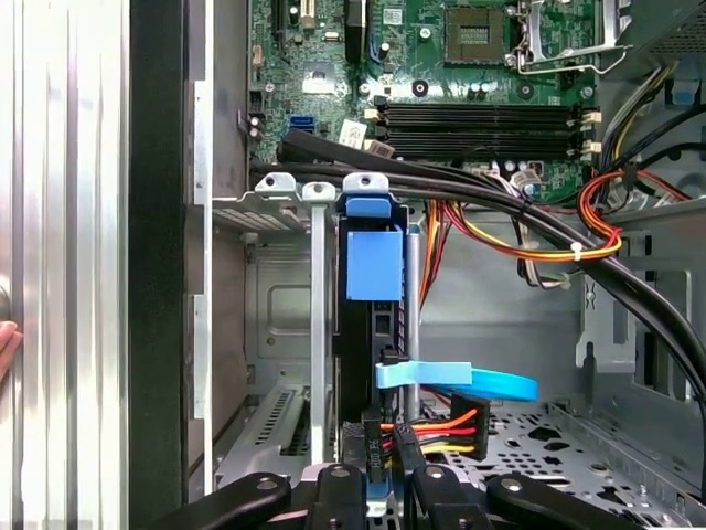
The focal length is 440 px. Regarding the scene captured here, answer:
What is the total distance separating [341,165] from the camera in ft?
0.786

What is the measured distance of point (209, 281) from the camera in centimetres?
15.6

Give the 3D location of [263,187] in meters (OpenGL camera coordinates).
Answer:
(-0.034, 0.031, -0.164)

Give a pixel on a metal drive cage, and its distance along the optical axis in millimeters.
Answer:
(277,287), 319 millimeters

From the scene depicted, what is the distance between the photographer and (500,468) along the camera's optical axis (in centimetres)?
22.8

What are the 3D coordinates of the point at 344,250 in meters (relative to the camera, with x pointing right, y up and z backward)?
(-0.003, 0.008, -0.170)

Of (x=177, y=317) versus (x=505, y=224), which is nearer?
(x=177, y=317)

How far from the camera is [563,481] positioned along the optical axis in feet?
0.698

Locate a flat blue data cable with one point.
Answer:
[463, 382]

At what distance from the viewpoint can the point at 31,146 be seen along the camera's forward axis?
32.2 cm

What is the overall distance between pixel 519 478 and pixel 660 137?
0.930ft

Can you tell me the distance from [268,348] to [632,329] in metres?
0.239

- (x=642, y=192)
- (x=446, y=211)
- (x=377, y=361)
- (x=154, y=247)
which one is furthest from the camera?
(x=642, y=192)

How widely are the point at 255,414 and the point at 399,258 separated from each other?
14.7 centimetres

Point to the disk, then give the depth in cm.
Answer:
(370,332), 17.1 cm

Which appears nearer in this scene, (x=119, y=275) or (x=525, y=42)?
(x=525, y=42)

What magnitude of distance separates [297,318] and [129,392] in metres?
0.175

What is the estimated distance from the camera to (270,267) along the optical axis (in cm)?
31.9

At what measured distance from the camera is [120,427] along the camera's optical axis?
1.063ft

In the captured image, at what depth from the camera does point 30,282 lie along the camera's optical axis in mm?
323
